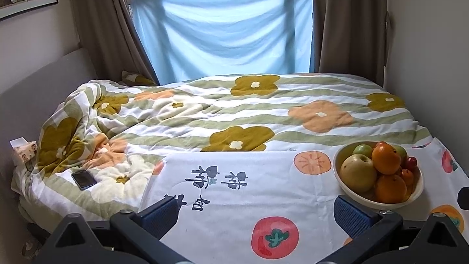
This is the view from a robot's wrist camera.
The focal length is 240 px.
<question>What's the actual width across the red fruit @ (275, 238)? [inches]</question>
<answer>3 inches</answer>
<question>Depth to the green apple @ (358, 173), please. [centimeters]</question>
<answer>41 centimeters</answer>
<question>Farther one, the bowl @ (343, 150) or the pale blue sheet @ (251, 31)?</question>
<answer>The pale blue sheet</answer>
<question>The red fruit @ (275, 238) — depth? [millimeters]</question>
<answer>378 millimeters</answer>
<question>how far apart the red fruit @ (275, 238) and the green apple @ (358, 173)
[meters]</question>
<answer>0.19 meters</answer>
